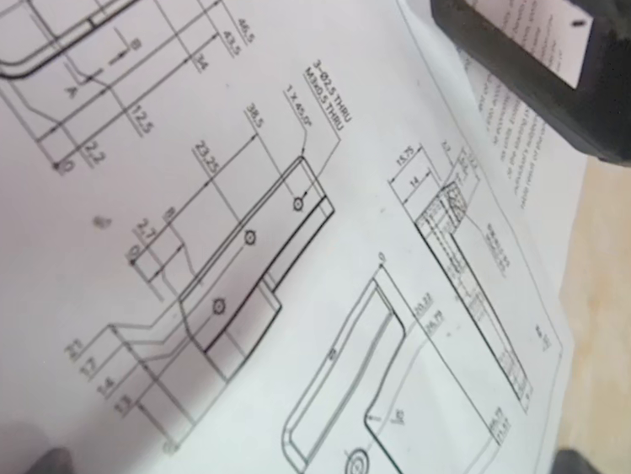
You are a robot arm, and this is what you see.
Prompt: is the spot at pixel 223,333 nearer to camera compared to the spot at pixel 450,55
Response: yes

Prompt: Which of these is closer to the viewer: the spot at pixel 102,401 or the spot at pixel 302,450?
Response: the spot at pixel 102,401

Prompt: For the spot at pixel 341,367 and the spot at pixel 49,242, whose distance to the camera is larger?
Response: the spot at pixel 341,367

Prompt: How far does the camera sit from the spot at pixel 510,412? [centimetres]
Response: 20.3cm

